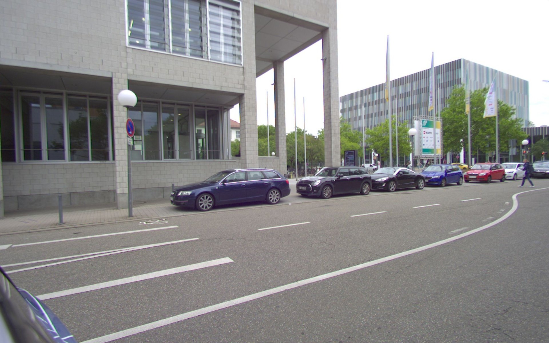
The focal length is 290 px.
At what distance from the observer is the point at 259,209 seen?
1014cm

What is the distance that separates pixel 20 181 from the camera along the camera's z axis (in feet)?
36.5

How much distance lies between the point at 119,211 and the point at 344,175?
9403 millimetres

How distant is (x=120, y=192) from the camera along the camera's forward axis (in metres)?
10.6

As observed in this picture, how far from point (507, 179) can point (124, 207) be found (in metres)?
26.6

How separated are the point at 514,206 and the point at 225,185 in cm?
949

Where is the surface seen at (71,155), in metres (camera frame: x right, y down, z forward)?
(-8.53, -0.63, 12.26)

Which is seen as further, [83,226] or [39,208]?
[39,208]

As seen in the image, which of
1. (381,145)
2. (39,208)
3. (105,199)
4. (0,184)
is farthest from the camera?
(381,145)

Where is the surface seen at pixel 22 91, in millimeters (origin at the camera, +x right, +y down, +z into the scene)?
(-9928, -3105, 11444)

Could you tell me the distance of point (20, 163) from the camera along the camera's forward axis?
438 inches

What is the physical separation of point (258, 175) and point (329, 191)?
3.38m

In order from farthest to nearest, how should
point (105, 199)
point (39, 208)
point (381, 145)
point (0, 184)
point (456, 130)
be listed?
point (381, 145)
point (456, 130)
point (105, 199)
point (39, 208)
point (0, 184)

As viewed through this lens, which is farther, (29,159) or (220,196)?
(29,159)

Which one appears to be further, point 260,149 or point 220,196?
point 260,149

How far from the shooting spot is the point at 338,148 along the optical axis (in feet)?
53.0

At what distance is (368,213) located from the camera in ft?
27.9

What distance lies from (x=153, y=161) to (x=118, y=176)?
2.73m

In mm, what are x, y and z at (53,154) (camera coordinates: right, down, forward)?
(-9574, -688, 12631)

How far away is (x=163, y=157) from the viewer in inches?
560

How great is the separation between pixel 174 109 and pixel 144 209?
8.92m

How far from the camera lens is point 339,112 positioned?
16.2 m

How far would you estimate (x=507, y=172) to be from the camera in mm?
22303
